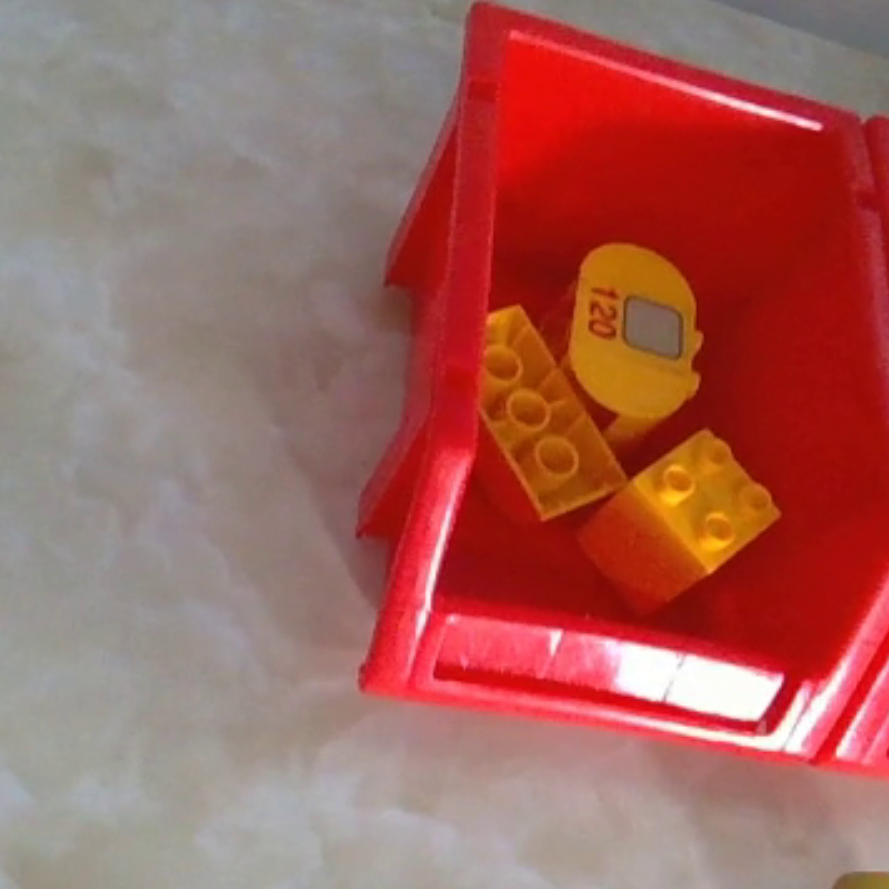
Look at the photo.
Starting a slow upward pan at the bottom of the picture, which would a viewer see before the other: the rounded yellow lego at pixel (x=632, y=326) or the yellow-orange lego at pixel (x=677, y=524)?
The yellow-orange lego
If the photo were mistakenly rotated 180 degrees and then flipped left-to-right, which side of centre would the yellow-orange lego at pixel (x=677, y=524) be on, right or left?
Right
